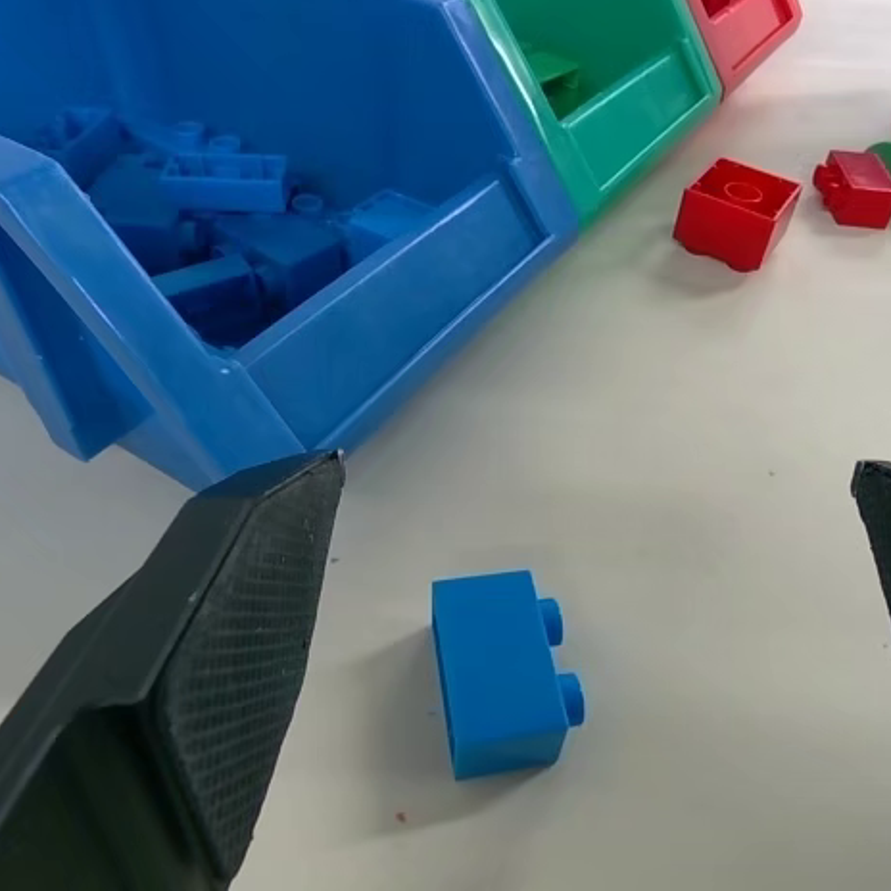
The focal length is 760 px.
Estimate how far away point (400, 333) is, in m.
0.160
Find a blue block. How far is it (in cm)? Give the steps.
Location: (511, 709)
Endpoints: (495, 574), (522, 766)
Size in pixels = sqrt((522 - 495)^2 + (766 - 574)^2) = 194 px
Physical size ≈ 3.4 cm
Distance from the camera = focal length * physical size / size in pixels = 760 * 3.4 / 194 = 13.3 cm
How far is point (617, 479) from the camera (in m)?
0.186
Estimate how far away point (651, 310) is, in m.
0.236
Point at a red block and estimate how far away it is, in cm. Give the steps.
Location: (736, 210)
Endpoints: (683, 193), (782, 232)
Size in pixels = sqrt((782 - 683)^2 + (232 - 193)^2) = 106 px
Physical size ≈ 3.4 cm
Distance from the camera = focal length * physical size / size in pixels = 760 * 3.4 / 106 = 24.4 cm
